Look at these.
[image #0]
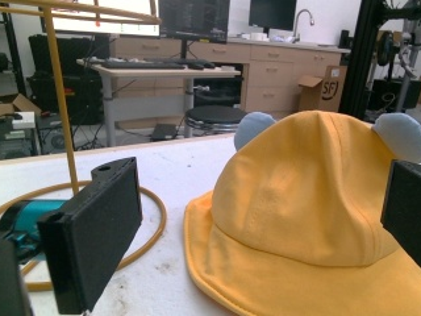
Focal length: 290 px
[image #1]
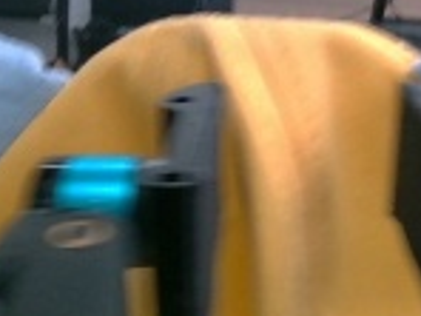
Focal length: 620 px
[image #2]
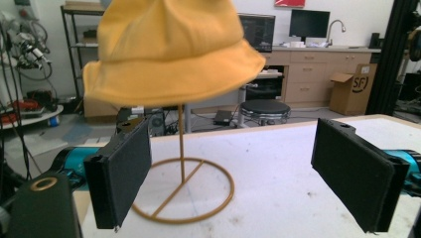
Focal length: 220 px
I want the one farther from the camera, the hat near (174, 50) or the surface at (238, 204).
surface at (238, 204)
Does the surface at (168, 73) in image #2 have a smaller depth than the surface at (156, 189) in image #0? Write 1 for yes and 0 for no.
1
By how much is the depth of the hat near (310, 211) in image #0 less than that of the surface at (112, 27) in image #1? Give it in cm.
257.5
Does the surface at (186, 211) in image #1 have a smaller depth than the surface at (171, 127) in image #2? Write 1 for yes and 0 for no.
1
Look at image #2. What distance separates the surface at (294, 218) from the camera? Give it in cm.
26.5
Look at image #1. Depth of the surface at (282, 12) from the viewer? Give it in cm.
241.1
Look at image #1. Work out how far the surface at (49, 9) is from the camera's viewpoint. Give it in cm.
275.3
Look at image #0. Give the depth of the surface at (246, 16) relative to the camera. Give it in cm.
314.7
